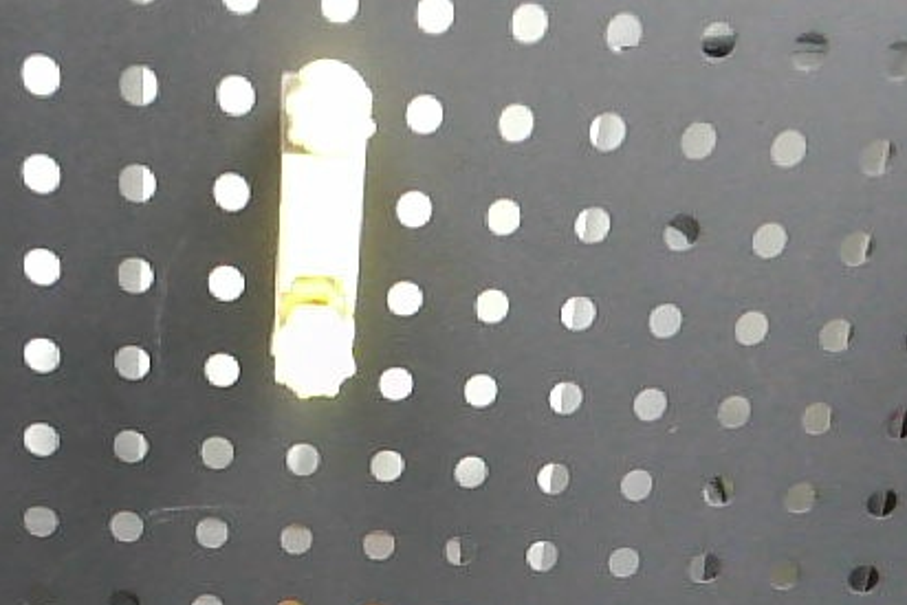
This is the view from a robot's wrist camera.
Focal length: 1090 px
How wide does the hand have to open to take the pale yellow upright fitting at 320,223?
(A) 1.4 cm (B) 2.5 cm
A

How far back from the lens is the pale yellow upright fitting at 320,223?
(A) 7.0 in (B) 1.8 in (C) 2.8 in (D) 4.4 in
A

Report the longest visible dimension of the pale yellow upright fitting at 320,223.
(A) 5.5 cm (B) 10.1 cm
A

